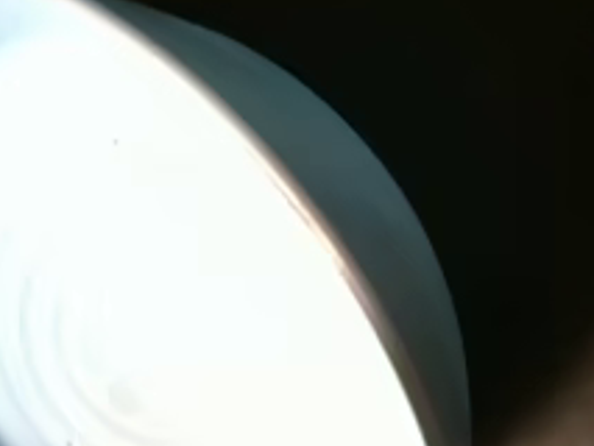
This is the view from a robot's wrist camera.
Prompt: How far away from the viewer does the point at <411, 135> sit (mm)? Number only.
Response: 115

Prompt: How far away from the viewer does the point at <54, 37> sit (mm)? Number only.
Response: 126

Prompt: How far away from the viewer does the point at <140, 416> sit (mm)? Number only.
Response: 140

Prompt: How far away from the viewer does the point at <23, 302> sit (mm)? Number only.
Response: 142

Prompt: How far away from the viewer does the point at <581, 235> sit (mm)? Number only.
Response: 110

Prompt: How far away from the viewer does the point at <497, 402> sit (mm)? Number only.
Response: 121

